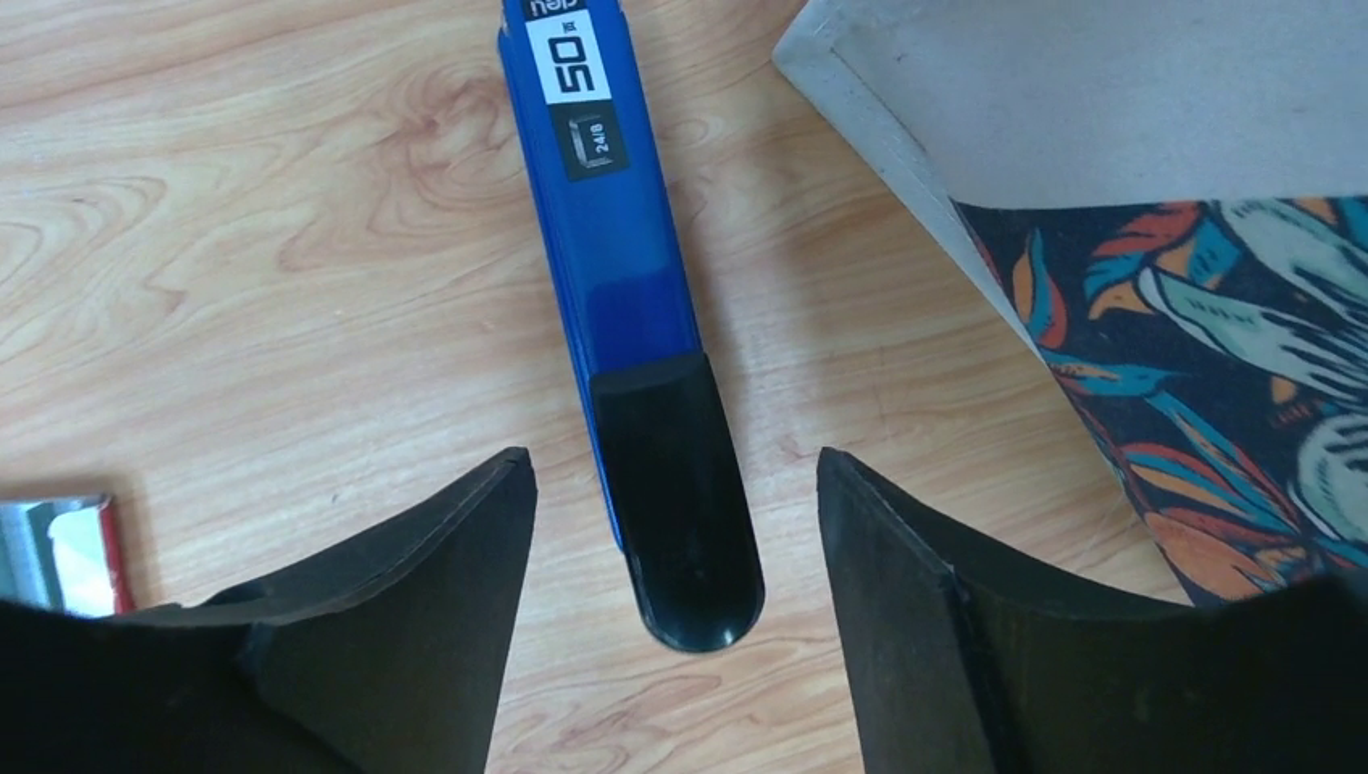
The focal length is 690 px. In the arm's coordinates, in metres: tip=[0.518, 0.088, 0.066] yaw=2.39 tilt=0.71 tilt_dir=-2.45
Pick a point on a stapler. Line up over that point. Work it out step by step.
Stapler: at (613, 242)
Going straight down, the gripper lands at: (649, 466)
Error right in the picture ~ -0.006 m
Error up in the picture ~ 0.048 m
Picture right, in the arm's axes = (cos(yaw), sin(yaw)) = (cos(2.39), sin(2.39)) = (-0.731, 0.683)
Picture up, in the arm's axes = (-sin(yaw), cos(yaw)) = (-0.683, -0.731)
Move = error right * picture right + error up * picture up = -0.006 * (-0.731, 0.683) + 0.048 * (-0.683, -0.731) = (-0.028, -0.039) m
Goal = tip + move = (0.518, 0.088) + (-0.028, -0.039) = (0.490, 0.049) m
Distance to move = sqrt((-0.028)**2 + (-0.039)**2) = 0.048 m
Lined up before moving (within 0.02 m)? 0.048 >= 0.02, so no
